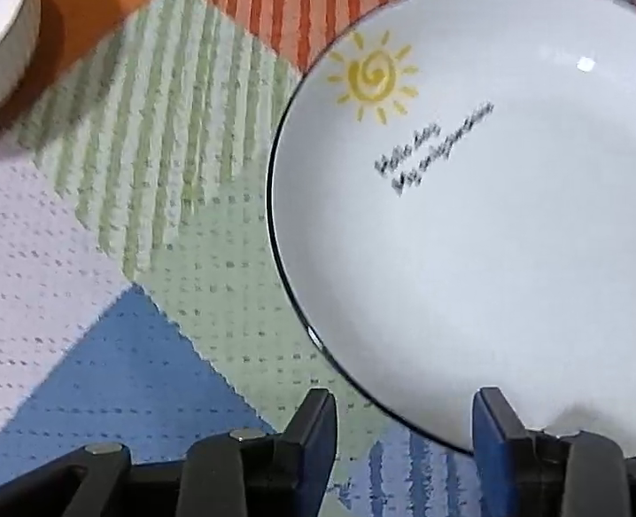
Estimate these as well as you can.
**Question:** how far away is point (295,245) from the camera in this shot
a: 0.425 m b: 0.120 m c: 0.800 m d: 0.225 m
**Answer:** d: 0.225 m

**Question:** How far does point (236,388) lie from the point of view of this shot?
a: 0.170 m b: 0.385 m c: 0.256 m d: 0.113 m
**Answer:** c: 0.256 m

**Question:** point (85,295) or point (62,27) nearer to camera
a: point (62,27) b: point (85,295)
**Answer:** b: point (85,295)

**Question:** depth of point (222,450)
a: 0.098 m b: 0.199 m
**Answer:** a: 0.098 m

